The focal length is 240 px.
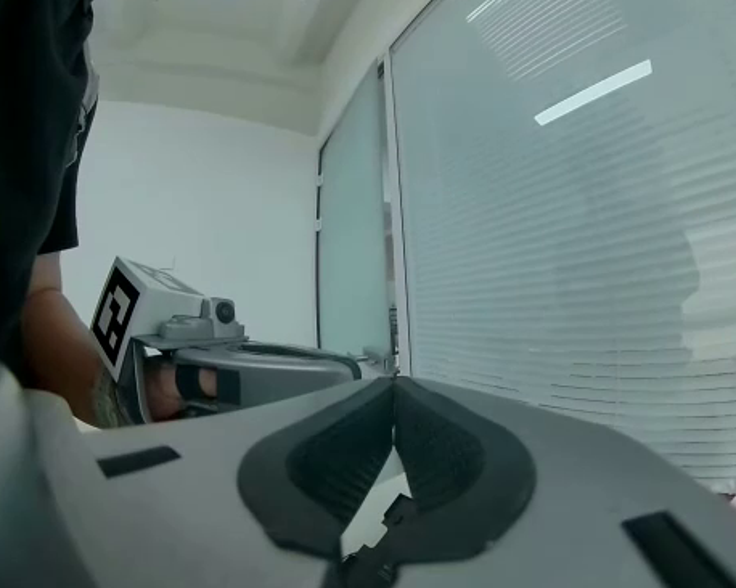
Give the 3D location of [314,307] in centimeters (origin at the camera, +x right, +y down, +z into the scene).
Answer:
(-35.6, 9.4, 161.5)

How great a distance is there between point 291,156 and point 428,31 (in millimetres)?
1294

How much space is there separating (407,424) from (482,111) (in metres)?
0.700

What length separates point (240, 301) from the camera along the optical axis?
1402 millimetres

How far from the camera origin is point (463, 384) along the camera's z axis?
58.7 centimetres

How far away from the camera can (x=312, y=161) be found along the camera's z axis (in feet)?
5.547

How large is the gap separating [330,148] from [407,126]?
0.940 m

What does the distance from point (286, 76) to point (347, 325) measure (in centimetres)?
222.9

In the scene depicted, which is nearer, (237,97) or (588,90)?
(588,90)

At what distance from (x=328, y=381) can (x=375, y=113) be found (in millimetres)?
1175

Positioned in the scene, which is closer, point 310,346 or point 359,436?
point 359,436

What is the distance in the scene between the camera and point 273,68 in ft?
5.144

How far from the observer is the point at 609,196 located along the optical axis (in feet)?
0.900

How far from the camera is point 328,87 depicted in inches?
61.38

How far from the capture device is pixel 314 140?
67.32 inches

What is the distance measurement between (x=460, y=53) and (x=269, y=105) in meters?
1.691

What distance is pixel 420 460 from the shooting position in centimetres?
9.0

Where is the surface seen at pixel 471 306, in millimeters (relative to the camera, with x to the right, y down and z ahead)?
(250, 34, 562)

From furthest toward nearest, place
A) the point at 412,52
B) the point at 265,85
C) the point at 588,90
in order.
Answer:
1. the point at 265,85
2. the point at 412,52
3. the point at 588,90

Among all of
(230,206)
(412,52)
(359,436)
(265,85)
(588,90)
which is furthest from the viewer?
(265,85)

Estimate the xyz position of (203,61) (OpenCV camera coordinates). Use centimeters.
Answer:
(-144.1, -182.4, 126.2)

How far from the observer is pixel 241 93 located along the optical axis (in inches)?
56.37
